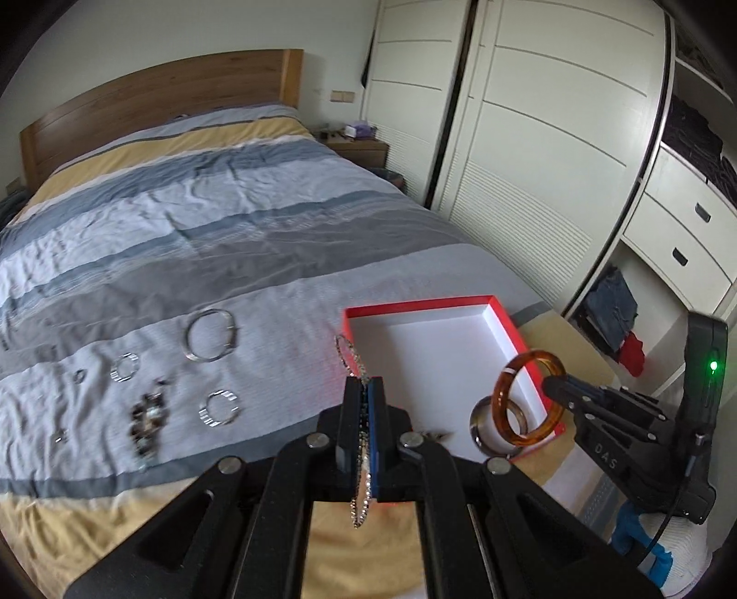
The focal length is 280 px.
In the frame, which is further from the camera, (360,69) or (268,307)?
(360,69)

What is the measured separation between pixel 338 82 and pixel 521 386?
196.7cm

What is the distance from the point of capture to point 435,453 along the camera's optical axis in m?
0.071

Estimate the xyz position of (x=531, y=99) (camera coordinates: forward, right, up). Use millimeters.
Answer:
(722, 644, 815)

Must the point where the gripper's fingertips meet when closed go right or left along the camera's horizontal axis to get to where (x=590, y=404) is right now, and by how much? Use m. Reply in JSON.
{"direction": "right", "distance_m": 0.154}

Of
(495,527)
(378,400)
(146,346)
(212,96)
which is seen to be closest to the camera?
(495,527)

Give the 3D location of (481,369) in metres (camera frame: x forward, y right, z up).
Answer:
(0.316, 0.141, -0.072)

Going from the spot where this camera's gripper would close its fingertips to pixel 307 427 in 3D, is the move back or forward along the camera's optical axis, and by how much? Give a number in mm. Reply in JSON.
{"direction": "forward", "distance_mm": 115}

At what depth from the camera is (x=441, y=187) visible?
1.338 meters

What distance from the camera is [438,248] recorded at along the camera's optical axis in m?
0.489

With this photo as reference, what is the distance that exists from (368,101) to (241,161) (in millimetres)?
1270

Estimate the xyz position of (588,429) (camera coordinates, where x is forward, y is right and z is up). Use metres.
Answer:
(0.115, 0.130, -0.070)

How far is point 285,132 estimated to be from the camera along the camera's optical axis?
3.482 ft

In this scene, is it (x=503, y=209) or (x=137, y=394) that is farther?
(x=503, y=209)

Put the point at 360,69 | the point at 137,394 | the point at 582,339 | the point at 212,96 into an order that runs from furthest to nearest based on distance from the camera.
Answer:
the point at 360,69 → the point at 212,96 → the point at 582,339 → the point at 137,394

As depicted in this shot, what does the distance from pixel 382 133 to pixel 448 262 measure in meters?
1.512

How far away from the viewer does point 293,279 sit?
0.375 metres

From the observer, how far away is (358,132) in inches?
59.36

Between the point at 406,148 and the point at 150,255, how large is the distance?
4.823 ft

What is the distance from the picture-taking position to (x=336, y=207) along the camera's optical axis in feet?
1.873

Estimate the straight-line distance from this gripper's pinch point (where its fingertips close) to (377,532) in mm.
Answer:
162

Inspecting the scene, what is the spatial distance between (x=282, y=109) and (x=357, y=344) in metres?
1.399

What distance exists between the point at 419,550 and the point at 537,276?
1118 millimetres

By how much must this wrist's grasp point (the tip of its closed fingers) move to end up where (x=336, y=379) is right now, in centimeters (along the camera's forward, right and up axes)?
(15.5, -2.9, -3.7)

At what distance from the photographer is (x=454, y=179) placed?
4.070 ft

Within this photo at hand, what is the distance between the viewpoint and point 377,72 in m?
1.356

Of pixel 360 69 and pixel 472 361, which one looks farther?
pixel 360 69
